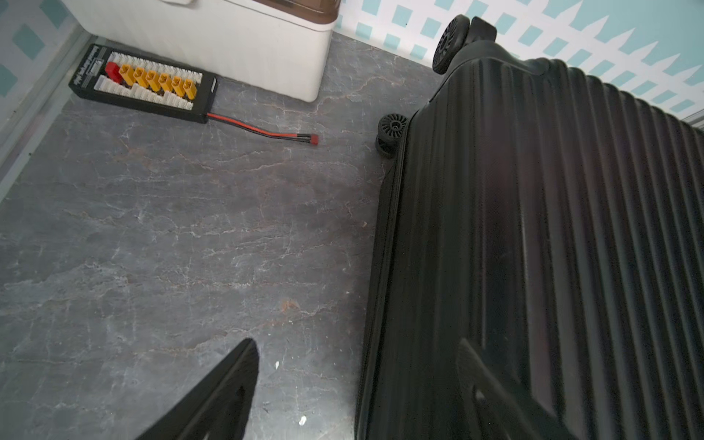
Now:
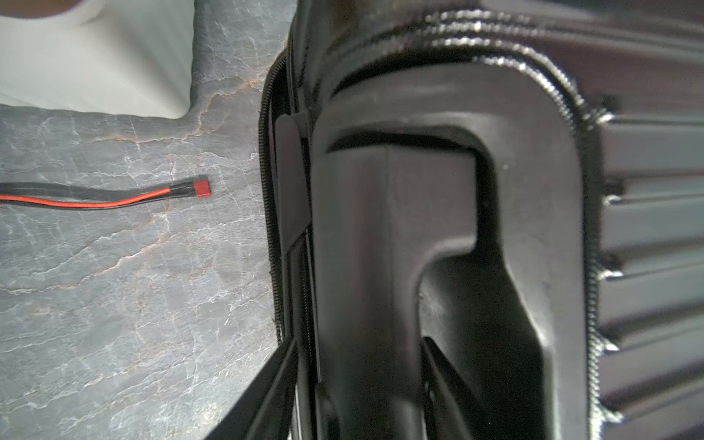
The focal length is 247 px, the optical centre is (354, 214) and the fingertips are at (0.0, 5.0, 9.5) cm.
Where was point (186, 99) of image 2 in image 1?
[318, 91]
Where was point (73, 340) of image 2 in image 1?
[225, 202]
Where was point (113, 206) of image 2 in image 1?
[268, 135]
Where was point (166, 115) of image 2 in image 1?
[305, 97]
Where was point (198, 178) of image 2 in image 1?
[312, 134]
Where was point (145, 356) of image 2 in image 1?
[261, 225]
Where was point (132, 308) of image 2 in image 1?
[261, 194]
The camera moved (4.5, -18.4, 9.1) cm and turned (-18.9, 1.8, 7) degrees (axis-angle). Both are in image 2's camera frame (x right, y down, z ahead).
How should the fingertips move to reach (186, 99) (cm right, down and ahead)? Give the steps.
In image 1: (318, 91)
Lens distortion: small, but non-square pixels can throw off triangulation
Depth ≈ 19.9 cm
Right of the camera ≈ -13.6 cm
Down from the camera ≈ -8.7 cm
Offset = (right, down, depth) - fingertips = (-13.6, -8.7, 19.9) - (0.0, 5.0, 9.5) = (-13.6, -13.7, 10.4) cm
Between the fingers? no
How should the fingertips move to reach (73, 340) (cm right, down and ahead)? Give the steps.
In image 1: (225, 202)
Lens distortion: small
Without the rotation = (225, 202) rotated by (18.9, -1.8, -7) degrees = (200, 133)
Shift in y = 133 - 340 = -207 px
Pixels from centre = 133 - 214 = -81 px
Depth = (focal length · move down - pixels from centre · move ahead) / shift = (247 · (-18.4) - (-81) · 9.1) / (-207) = (-4544.8 - (-737.1)) / (-207) = -3807.7 / (-207) = 18.4 cm
Right of the camera ≈ -21.1 cm
Down from the camera ≈ 8.8 cm
Offset = (right, down, depth) - fingertips = (-21.1, 8.8, 18.4) - (0.0, 5.0, 9.5) = (-21.1, 3.8, 8.9) cm
Between the fingers? no
